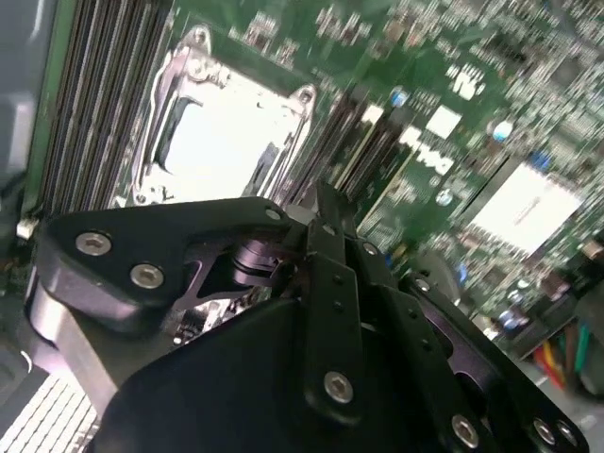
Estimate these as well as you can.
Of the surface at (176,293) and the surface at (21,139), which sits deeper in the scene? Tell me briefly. I think the surface at (21,139).
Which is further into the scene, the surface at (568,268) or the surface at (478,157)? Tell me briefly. It's the surface at (568,268).
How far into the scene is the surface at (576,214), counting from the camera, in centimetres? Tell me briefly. 20.8 centimeters from the camera.
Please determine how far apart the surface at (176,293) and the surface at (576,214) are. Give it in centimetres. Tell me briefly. It's about 22.5 centimeters.
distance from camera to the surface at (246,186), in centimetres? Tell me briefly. Looks like 20.1 centimeters.
